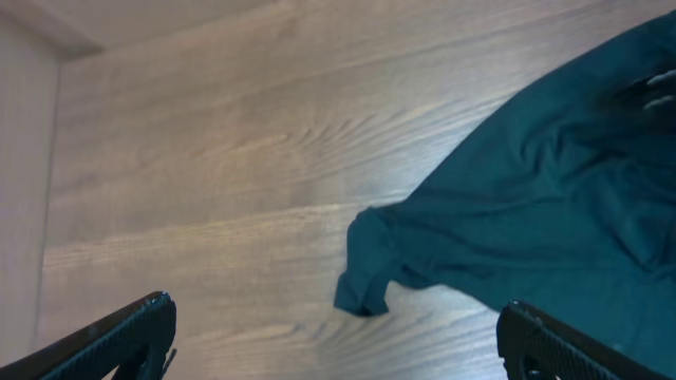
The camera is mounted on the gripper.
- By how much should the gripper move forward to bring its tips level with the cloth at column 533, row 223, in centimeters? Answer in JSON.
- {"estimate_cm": 29.0}
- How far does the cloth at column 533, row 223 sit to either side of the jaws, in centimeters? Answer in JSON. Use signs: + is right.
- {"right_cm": 24.0}
